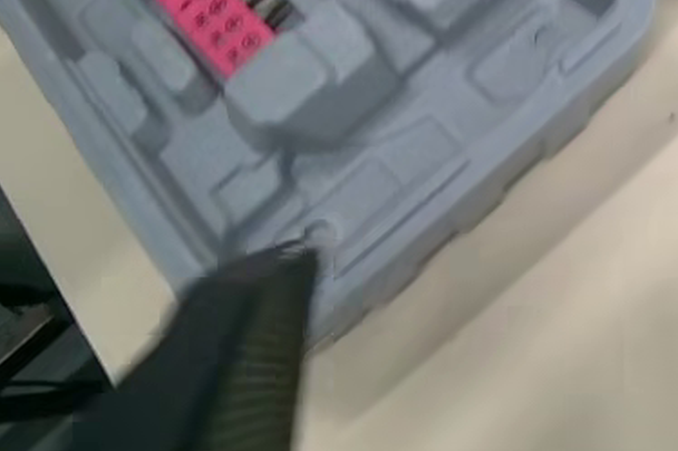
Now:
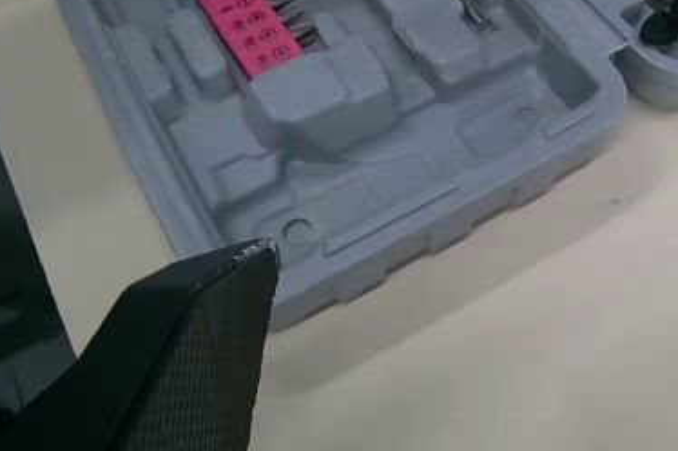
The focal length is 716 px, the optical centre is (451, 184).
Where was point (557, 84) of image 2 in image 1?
out of view
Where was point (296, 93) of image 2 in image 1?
[275, 86]
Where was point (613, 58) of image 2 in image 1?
out of view
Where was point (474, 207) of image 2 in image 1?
[495, 176]
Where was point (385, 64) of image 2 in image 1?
[368, 22]
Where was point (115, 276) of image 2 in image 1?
[146, 326]
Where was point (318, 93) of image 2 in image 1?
[298, 80]
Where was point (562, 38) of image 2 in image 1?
out of view
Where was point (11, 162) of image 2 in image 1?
[26, 224]
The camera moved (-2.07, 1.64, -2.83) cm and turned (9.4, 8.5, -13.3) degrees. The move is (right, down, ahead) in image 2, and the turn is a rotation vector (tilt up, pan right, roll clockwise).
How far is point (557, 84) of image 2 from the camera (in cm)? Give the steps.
Match in image 1: out of view, so can't triangulate
Depth by eye ~ 20.1 cm
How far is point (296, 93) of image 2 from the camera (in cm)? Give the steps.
Match in image 1: (275, 86)
Lens distortion: small
Without the rotation = (275, 86) rotated by (-9.4, -8.5, 13.3) degrees = (176, 150)
Parallax in x = 176 - 296 = -120 px
Pixels from centre = 176 - 451 = -275 px
Depth = (focal length * move right - pixels from centre * move ahead) / parallax = (716 * (-2.07) - (-275) * (-2.83)) / (-120) = (-1482.12 - 778.25) / (-120) = -2260.37 / (-120) = 18.8 cm
